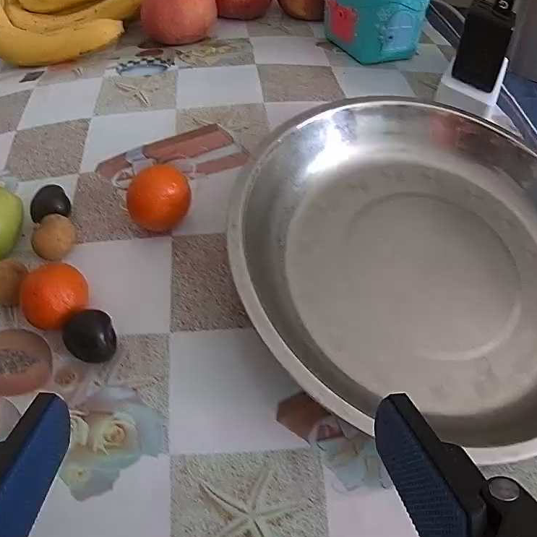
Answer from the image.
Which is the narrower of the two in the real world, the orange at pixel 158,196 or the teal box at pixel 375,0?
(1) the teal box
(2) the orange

(2)

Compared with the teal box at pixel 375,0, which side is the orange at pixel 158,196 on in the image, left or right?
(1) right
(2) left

(2)

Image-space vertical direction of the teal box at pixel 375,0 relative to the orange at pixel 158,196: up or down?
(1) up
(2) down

(1)

